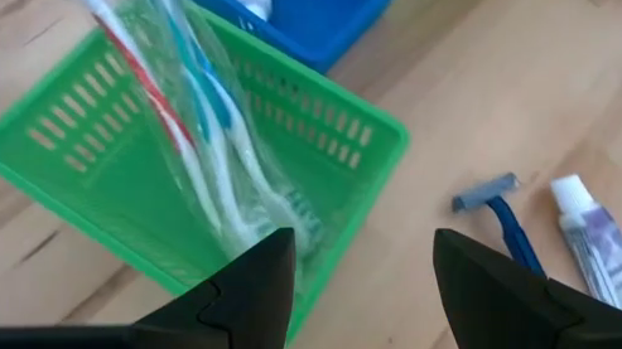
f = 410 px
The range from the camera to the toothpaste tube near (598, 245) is 8.3 inches.
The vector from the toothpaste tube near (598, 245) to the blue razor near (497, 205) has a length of 2.3 inches.
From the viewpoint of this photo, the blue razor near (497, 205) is 8.5 inches away.
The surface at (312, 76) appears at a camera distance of 7.5 inches.
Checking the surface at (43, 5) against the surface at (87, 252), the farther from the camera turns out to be the surface at (43, 5).
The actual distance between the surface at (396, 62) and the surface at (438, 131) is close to 2.1 inches.
